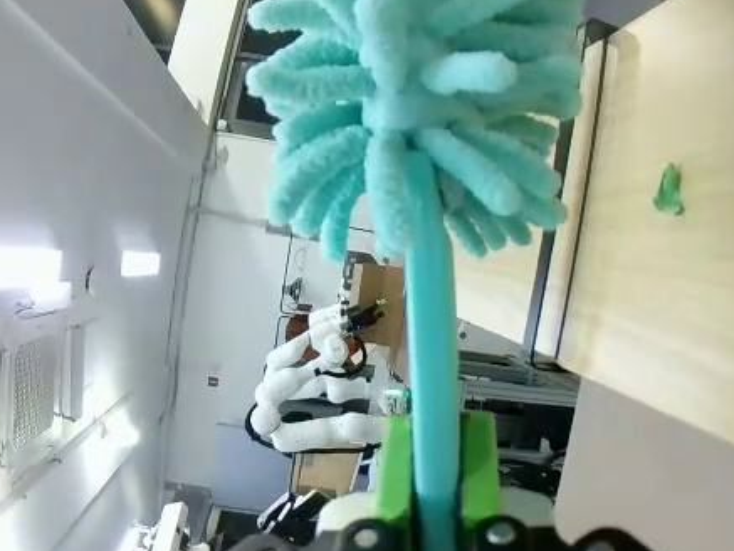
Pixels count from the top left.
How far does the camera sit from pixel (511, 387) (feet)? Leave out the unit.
7.6
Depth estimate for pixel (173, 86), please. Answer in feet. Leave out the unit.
14.4
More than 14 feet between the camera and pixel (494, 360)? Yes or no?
No
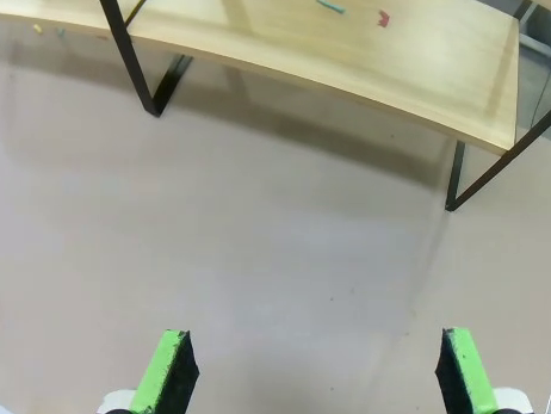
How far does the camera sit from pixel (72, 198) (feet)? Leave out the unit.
1.7
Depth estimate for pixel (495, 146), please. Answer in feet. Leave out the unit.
1.2
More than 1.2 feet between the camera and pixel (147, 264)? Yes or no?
Yes
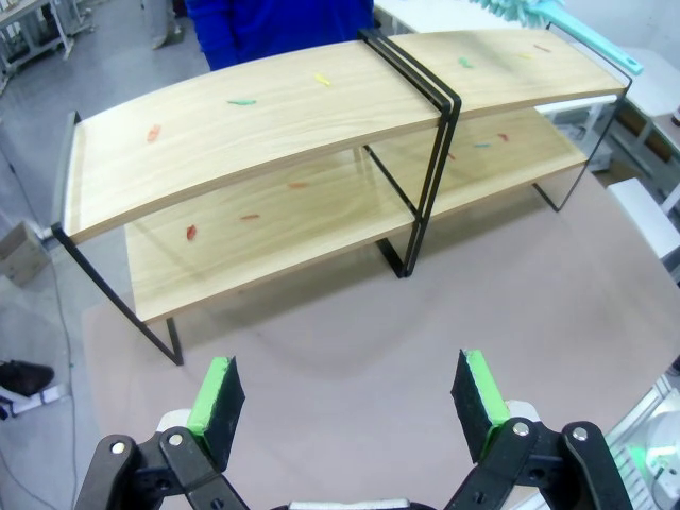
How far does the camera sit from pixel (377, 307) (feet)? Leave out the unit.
2.1
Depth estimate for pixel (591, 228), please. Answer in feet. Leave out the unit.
2.4
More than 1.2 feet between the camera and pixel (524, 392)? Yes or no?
Yes
